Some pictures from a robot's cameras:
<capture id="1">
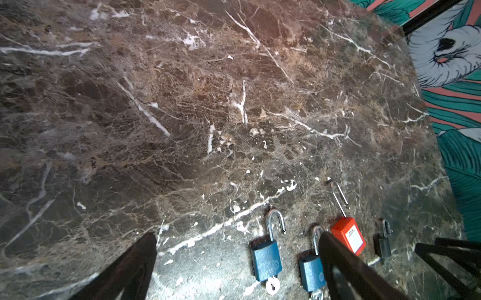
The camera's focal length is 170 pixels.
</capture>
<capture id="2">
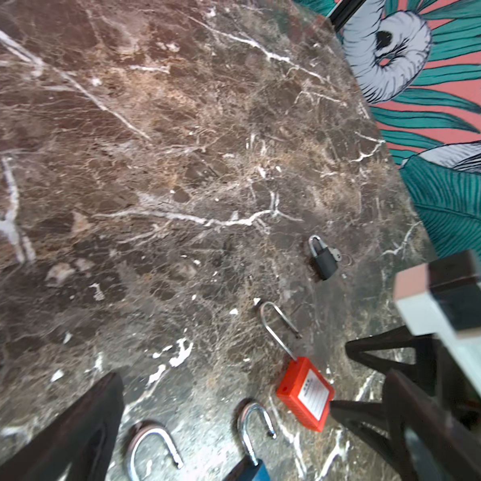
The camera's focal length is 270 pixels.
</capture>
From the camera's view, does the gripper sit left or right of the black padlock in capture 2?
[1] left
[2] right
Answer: 1
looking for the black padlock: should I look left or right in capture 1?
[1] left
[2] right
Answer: 2
